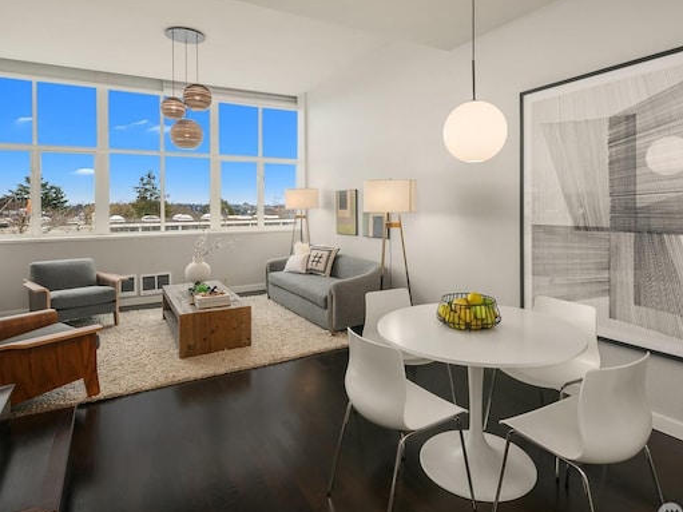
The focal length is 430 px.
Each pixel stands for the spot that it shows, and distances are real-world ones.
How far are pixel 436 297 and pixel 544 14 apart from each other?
8.61ft

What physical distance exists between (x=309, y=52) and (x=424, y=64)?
61.0 inches

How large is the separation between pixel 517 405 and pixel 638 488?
902 mm

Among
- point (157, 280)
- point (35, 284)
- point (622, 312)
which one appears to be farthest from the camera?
point (157, 280)

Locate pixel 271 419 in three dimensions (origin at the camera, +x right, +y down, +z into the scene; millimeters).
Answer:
(-445, 1048, 2794)

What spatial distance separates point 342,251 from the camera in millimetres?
6130

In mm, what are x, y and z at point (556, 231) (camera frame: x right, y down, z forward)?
(1595, -180, 3131)

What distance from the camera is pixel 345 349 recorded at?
416 cm

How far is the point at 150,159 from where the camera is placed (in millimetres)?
6401

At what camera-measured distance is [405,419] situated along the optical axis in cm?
183

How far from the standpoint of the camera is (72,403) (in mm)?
2976

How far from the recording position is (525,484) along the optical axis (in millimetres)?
2065

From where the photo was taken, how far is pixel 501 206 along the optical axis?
3598mm

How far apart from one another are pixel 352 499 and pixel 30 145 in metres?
6.06

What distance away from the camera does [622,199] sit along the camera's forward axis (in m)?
2.70

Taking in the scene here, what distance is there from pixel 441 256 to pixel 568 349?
2495 mm

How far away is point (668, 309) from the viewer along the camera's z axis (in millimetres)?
2512

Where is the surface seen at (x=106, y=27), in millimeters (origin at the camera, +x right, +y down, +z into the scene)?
(-2362, -2302, 4346)

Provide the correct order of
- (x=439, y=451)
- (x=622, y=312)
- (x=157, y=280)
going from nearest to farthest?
(x=439, y=451), (x=622, y=312), (x=157, y=280)

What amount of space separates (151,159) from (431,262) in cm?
448

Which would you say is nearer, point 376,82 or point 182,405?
point 182,405

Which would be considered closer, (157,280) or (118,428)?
(118,428)
